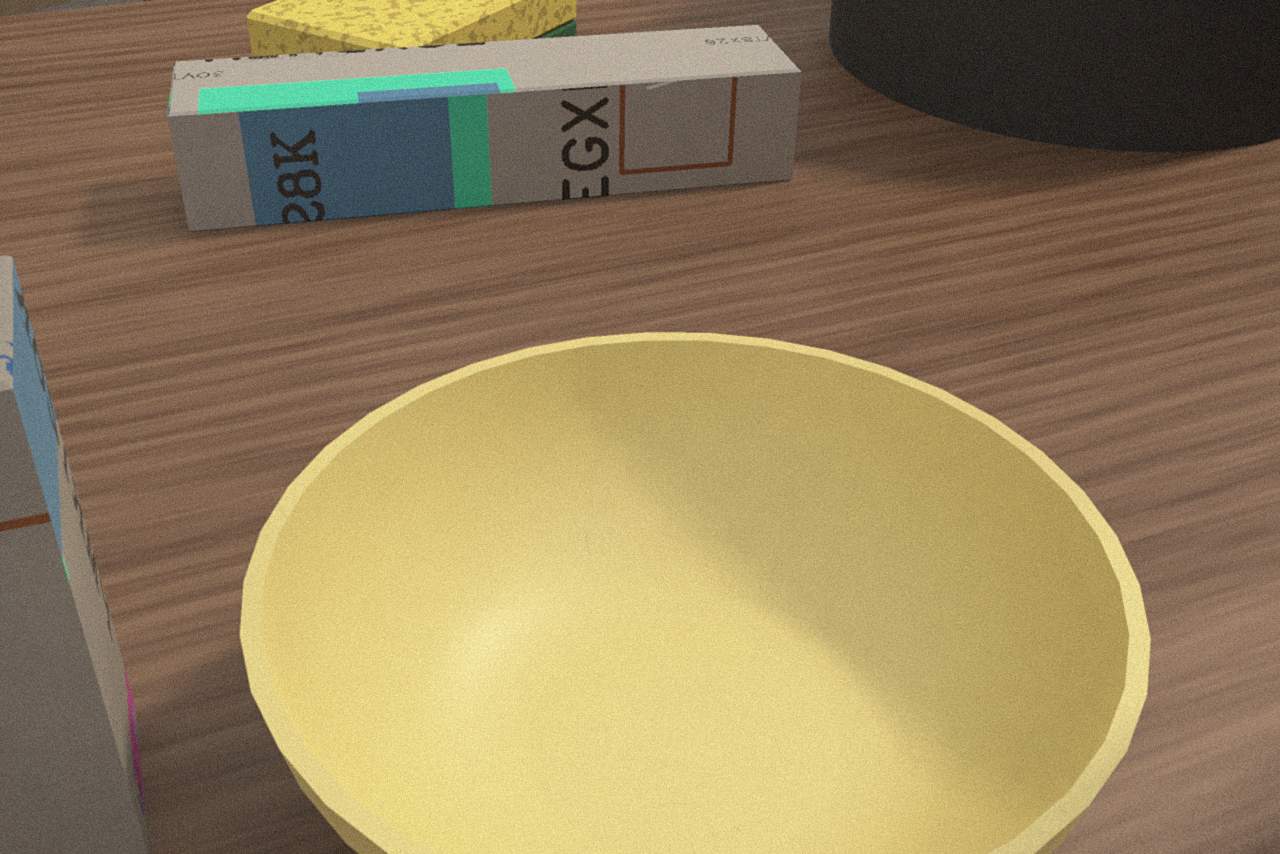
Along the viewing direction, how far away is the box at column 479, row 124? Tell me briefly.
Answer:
It's 15.9 inches away.
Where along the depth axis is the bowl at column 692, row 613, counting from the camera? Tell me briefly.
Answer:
I'd say 10.4 inches.
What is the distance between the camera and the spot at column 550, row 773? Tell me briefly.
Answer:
Roughly 9.1 inches.
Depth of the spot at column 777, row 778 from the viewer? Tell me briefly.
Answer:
Roughly 9.1 inches from the viewpoint.
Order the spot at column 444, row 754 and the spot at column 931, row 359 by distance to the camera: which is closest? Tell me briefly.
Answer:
Pretty sure it's the spot at column 444, row 754.
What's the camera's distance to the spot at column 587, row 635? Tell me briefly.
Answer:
Depth: 10.2 inches.
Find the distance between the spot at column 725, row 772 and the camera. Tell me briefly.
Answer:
Around 9.2 inches.
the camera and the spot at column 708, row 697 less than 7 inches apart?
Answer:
nope
